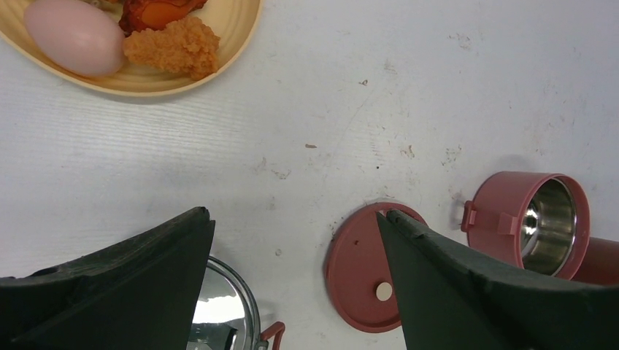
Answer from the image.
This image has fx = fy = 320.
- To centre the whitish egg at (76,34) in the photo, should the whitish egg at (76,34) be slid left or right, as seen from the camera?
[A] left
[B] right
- B
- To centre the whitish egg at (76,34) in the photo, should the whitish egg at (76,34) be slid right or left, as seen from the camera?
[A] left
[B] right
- B
